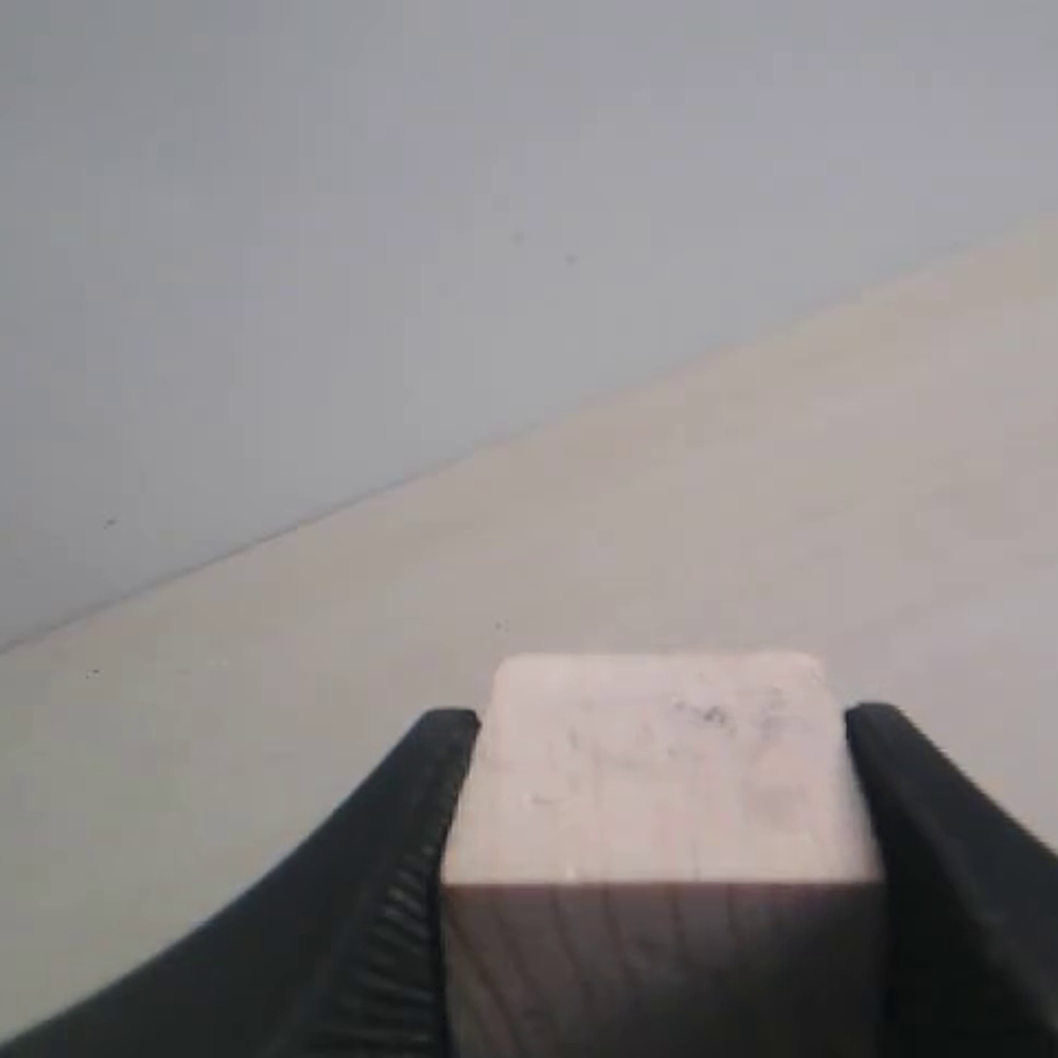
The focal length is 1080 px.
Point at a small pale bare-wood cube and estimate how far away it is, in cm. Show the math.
Pixel: (662, 871)
Opposite edges: (446, 855), (876, 855)
Size in the image = 876 - 446 = 430 px
True size ≈ 3.6 cm
Depth = focal length * true size / size in the image = 1080 * 3.6 / 430 = 9.0 cm
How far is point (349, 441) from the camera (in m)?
0.436
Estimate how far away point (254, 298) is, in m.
0.374
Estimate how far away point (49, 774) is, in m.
0.434
